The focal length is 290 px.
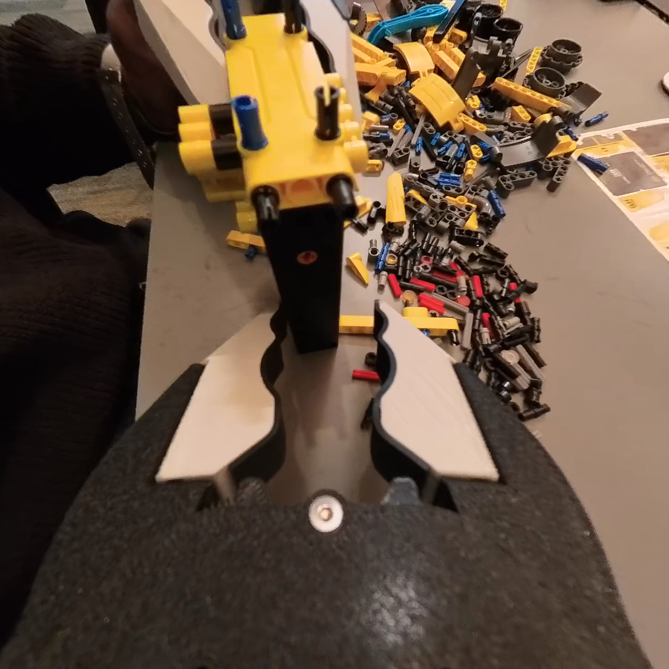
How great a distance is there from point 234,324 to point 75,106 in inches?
9.16

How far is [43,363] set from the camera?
0.547ft

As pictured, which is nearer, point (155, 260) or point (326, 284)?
point (326, 284)

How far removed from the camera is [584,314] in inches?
7.23

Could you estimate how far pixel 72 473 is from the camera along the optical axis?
0.550 feet

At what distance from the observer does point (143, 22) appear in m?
0.101

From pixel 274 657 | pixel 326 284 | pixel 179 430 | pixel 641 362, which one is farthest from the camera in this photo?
pixel 641 362

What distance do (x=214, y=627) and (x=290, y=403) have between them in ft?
0.389

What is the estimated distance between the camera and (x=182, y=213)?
0.212 m

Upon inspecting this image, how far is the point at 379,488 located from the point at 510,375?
0.093 metres

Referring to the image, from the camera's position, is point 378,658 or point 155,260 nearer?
point 378,658

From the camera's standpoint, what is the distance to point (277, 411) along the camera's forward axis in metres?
0.077

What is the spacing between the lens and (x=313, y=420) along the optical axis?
0.508 feet

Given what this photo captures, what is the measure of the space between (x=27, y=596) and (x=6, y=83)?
35.2 cm

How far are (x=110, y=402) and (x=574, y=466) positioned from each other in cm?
27.2

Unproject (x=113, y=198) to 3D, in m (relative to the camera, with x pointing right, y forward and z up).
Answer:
(-0.929, 1.198, 0.571)

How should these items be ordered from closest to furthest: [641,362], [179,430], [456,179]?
[179,430], [641,362], [456,179]

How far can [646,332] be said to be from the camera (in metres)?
0.178

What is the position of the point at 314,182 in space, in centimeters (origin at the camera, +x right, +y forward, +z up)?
(-0.4, 6.1, 3.2)

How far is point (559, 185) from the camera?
230 millimetres

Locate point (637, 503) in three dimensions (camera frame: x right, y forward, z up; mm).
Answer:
(146, 141, -82)

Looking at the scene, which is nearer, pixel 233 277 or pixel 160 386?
pixel 160 386

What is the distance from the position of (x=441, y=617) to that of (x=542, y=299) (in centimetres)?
19.8
